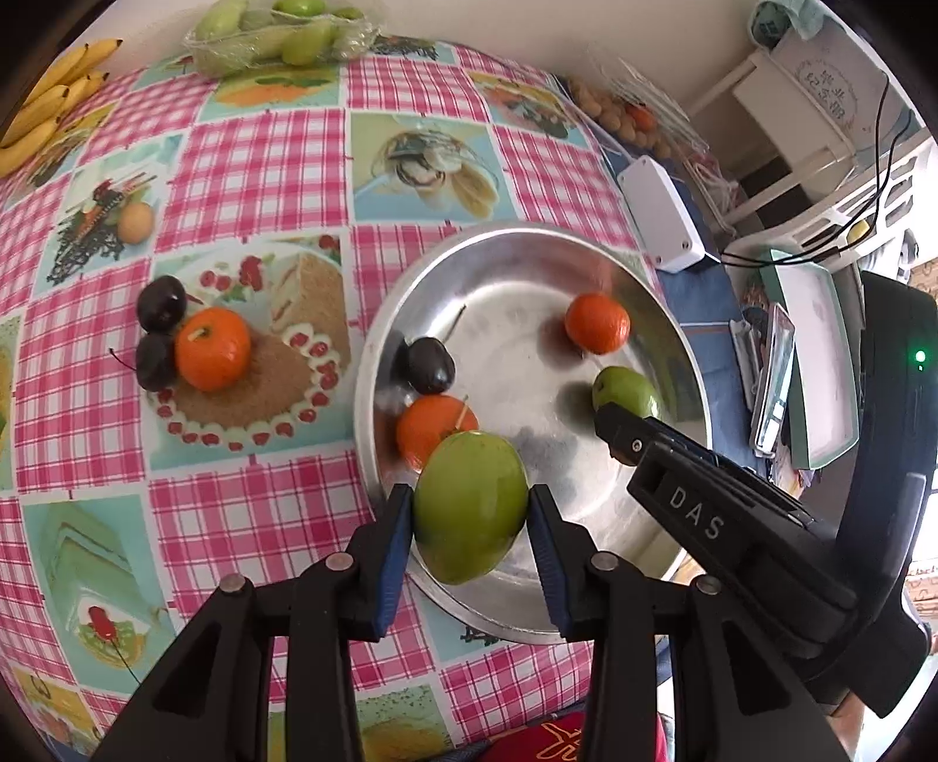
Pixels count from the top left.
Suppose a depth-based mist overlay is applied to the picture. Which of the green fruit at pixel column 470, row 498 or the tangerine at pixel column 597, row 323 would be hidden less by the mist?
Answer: the green fruit
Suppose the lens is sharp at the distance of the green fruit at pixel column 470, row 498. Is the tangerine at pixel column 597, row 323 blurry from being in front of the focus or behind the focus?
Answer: behind the focus
